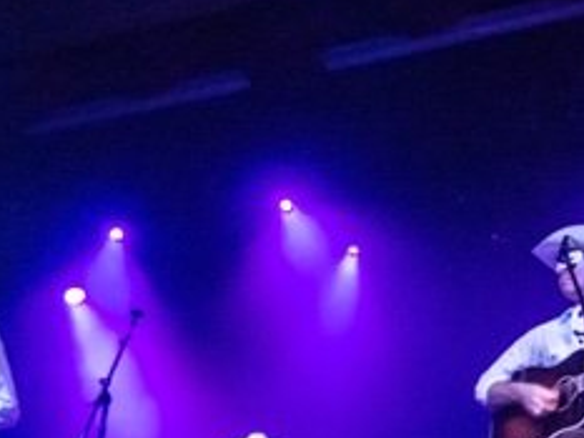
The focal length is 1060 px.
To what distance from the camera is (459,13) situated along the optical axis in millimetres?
8274

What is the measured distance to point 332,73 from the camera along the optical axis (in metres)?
9.11

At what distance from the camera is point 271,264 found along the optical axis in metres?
11.0

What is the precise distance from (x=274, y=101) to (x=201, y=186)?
4.58 feet

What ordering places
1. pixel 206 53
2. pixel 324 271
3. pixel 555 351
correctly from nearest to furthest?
pixel 555 351, pixel 206 53, pixel 324 271

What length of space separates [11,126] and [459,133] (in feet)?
13.4

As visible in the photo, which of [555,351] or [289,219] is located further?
[289,219]

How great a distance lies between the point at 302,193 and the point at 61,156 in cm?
227

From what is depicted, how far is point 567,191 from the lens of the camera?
31.4 ft

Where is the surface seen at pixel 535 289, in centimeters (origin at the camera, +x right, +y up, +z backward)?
(233, -67, -997)

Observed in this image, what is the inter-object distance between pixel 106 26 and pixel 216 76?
98 cm

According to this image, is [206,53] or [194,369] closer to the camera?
[206,53]

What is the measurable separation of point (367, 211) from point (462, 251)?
1007 mm

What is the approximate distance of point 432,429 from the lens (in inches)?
396

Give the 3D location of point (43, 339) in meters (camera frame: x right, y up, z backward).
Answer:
(-2.52, -1.25, -11.36)

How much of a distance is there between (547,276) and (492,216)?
78 centimetres

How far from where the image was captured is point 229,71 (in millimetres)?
9338

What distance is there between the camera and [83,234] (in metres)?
11.0

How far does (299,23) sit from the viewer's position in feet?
29.0

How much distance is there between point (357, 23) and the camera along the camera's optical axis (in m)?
8.64

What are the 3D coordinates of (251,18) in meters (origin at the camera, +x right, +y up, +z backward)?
(-0.31, 1.65, -9.00)

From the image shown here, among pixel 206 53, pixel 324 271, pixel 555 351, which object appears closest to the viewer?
pixel 555 351
